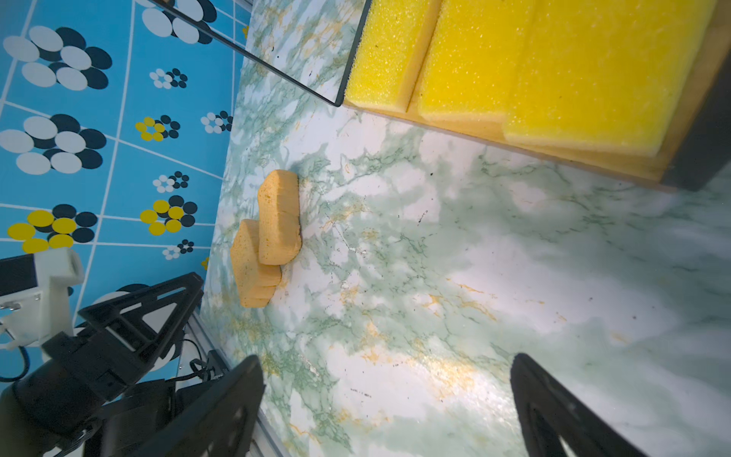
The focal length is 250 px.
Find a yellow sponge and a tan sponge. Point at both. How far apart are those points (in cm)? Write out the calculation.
Yellow sponge: pixel (610, 54), depth: about 12.0 cm
Tan sponge: pixel (280, 240), depth: about 31.1 cm
Difference in the image plane: about 25.3 cm
Depth difference = 31.1 - 12.0 = 19.1 cm
Total distance = sqrt(difference in the image plane^2 + depth difference^2) = sqrt(25.3^2 + 19.1^2) = 31.7 cm
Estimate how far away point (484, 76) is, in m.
0.159
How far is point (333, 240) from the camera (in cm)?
29.1
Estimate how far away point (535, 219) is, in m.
0.161
